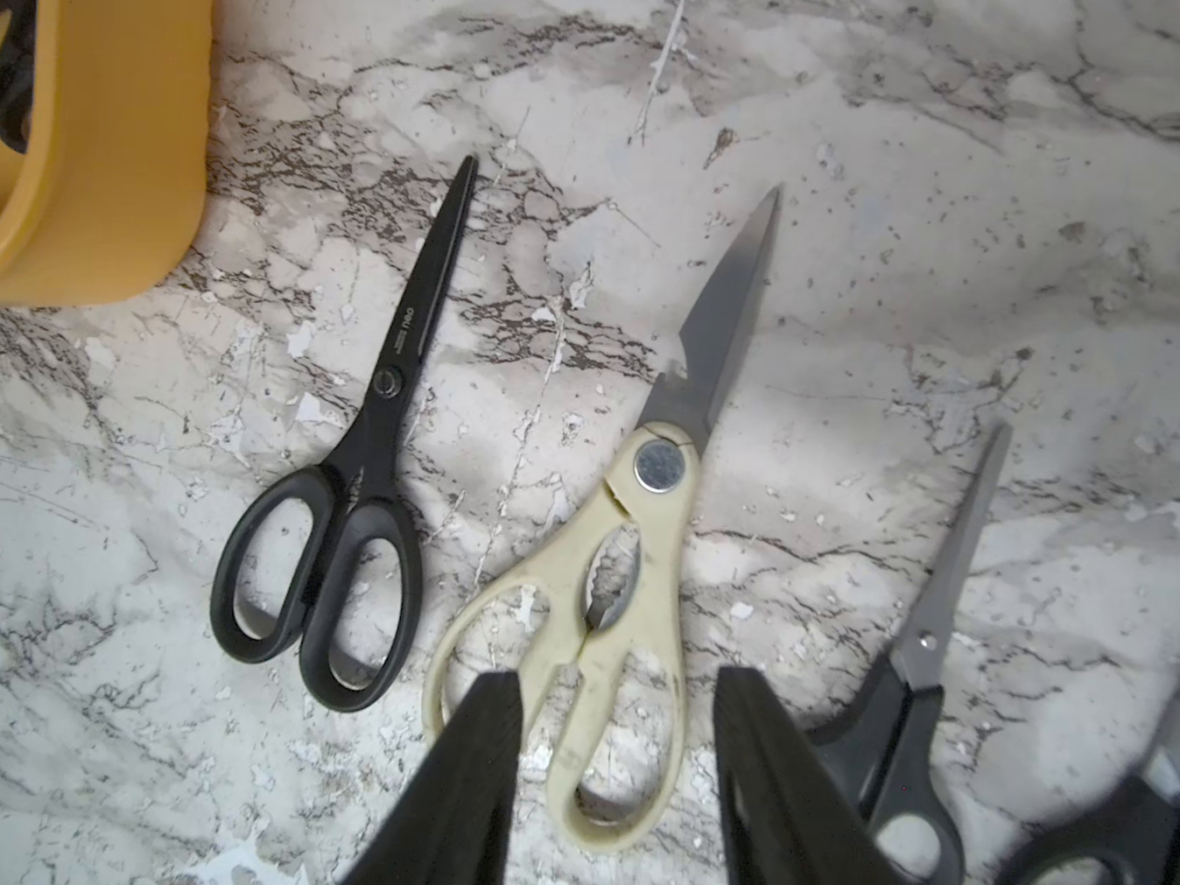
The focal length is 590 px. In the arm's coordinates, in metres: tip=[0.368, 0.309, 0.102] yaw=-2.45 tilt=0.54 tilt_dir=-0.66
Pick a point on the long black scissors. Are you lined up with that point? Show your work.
Long black scissors: pixel (1154, 836)
Going straight down, the gripper lands at: (638, 573)
Error right in the image ≈ 0.140 m
Error up in the image ≈ -0.060 m
Image right, in the arm's axes = (cos(yaw), sin(yaw)) = (cos(-2.45), sin(-2.45)) = (-0.770, -0.638)
Image up, in the arm's axes = (-sin(yaw), cos(yaw)) = (0.638, -0.770)
Move = error right × image right + error up × image up = 0.140 × (-0.770, -0.638) + (-0.060) × (0.638, -0.770) = (-0.146, -0.043) m
Goal = tip + move = (0.368, 0.309) + (-0.146, -0.043) = (0.222, 0.266) m
Length of the move = √((-0.146)² + (-0.043)²) = 0.152 m
Lined up (within 0.02 m)? 0.152 ≥ 0.02, so no
